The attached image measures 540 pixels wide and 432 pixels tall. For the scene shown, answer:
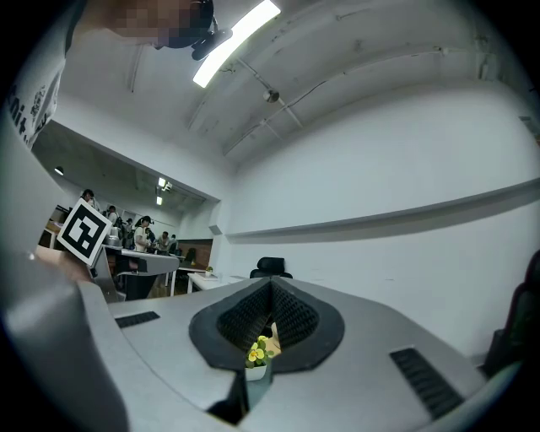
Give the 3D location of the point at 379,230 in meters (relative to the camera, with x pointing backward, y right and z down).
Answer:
(-0.899, 0.931, 0.130)

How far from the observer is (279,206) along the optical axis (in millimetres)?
1578

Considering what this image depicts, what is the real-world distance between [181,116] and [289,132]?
2305 mm

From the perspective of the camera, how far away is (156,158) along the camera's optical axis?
5.489 feet

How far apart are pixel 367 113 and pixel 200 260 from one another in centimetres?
466.6

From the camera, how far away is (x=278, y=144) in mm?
2066

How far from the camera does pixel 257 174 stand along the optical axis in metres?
2.19

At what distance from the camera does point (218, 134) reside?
2.38m

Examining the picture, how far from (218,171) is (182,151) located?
823 millimetres

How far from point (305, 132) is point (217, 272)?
8.999 ft

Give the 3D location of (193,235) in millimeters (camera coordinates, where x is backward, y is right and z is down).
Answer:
(-3944, -2621, 689)

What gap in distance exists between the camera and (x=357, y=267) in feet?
3.06

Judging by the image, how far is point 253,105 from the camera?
5.777ft

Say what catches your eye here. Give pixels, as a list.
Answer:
- flower (257, 352)

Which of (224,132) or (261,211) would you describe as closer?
(261,211)

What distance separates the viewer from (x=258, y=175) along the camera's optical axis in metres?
2.15

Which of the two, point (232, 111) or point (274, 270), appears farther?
point (232, 111)

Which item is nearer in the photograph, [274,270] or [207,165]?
[274,270]
